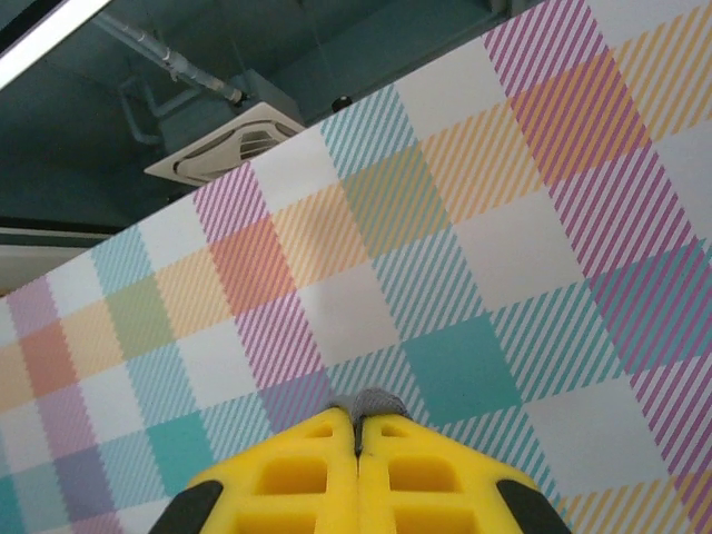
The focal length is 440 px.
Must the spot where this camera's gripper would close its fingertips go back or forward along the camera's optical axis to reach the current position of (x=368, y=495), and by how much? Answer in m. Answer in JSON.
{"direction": "back", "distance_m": 0.033}

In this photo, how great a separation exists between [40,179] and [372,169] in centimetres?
379.8

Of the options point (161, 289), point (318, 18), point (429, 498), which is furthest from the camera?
point (318, 18)

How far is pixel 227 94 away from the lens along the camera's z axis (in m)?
2.418

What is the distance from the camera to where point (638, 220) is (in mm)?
361

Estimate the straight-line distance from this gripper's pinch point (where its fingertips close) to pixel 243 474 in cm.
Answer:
3.3

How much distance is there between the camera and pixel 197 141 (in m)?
2.552

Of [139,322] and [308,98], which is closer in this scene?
[139,322]

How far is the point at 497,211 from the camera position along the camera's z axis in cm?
39.7

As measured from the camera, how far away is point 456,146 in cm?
40.8

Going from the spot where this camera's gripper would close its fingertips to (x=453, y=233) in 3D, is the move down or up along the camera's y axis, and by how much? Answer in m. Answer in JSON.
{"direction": "up", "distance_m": 0.068}

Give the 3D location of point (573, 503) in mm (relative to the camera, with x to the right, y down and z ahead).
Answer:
(196, 206, 380)

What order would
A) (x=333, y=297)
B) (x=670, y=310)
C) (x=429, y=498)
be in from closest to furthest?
(x=429, y=498) < (x=670, y=310) < (x=333, y=297)

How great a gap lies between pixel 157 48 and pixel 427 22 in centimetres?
200.2

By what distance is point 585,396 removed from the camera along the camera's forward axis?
0.376 meters

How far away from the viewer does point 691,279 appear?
35.0cm

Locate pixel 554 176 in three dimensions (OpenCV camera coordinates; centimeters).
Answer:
(17.9, -8.1, 38.1)

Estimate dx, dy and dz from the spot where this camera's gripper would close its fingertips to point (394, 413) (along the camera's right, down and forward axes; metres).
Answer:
(0.007, -0.006, -0.006)

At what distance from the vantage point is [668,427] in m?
0.356

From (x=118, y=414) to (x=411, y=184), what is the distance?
1.521ft

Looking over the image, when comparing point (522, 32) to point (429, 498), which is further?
point (522, 32)

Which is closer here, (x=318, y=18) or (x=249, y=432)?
(x=249, y=432)

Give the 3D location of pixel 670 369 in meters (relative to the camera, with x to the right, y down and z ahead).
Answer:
(0.262, 0.083, 0.355)

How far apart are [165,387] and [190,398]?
3.9 centimetres

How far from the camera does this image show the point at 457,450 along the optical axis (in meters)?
0.072

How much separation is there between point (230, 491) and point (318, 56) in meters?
3.678

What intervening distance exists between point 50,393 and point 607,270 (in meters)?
0.689
